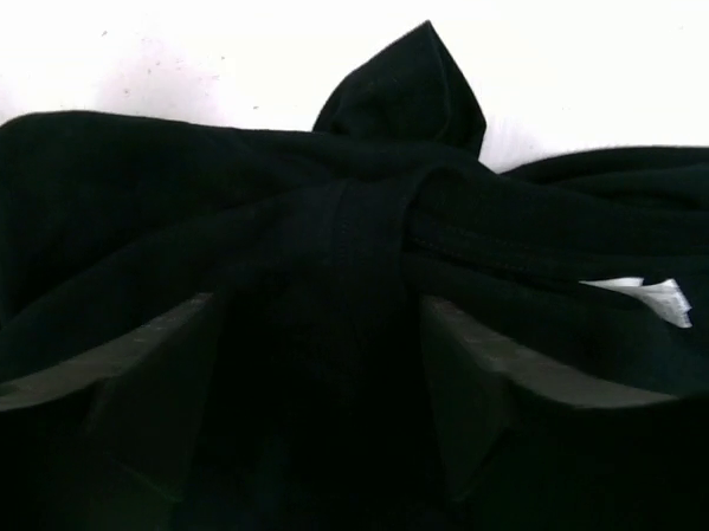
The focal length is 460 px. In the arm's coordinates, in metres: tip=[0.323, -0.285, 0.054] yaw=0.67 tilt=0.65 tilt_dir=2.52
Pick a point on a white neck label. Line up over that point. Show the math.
White neck label: at (650, 297)
Going straight down, the gripper lands at: (315, 304)
Offset right in the image ≈ 0.103 m
Offset up in the image ≈ 0.004 m
Image right, in the arm's axes = (cos(yaw), sin(yaw)) = (cos(0.67), sin(0.67)) = (0.784, 0.621)
Image up, in the arm's axes = (-sin(yaw), cos(yaw)) = (-0.621, 0.784)
Move = offset right × image right + offset up × image up = 0.103 × (0.784, 0.621) + 0.004 × (-0.621, 0.784) = (0.078, 0.067) m
New position = tip + move = (0.323, -0.285) + (0.078, 0.067) = (0.401, -0.218) m
Distance to move = √(0.078² + 0.067²) = 0.103 m
Lined up already (within 0.02 m)? 0.103 ≥ 0.02, so no
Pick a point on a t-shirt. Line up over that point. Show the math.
T-shirt: at (354, 235)
Going straight down, the gripper lands at: (315, 304)
Offset right in the image ≈ 0.012 m
Offset up in the image ≈ 0.022 m
Image right, in the arm's axes = (cos(yaw), sin(yaw)) = (cos(0.67), sin(0.67)) = (0.784, 0.621)
Image up, in the arm's axes = (-sin(yaw), cos(yaw)) = (-0.621, 0.784)
Move = offset right × image right + offset up × image up = 0.012 × (0.784, 0.621) + 0.022 × (-0.621, 0.784) = (-0.004, 0.025) m
New position = tip + move = (0.323, -0.285) + (-0.004, 0.025) = (0.319, -0.260) m
Distance to move = √((-0.004)² + 0.025²) = 0.025 m
Lined up already (within 0.02 m)? 0.025 ≥ 0.02, so no
